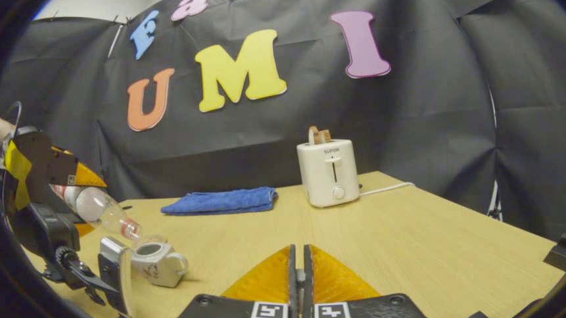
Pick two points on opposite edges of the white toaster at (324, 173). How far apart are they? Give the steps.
True size: about 13.5 cm
Endpoints: (301, 177), (355, 168)
Size in the image = sqrt((355 - 301)^2 + (177 - 168)^2) = 55 px
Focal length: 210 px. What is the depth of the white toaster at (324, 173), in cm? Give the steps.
Distance = focal length * true size / size in the image = 210 * 13.5 / 55 = 51.5 cm
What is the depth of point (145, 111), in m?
0.784
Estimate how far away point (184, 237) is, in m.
0.378
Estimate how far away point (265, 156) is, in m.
0.747
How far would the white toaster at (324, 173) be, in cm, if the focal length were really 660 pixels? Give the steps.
Distance = focal length * true size / size in the image = 660 * 13.5 / 55 = 162.0 cm
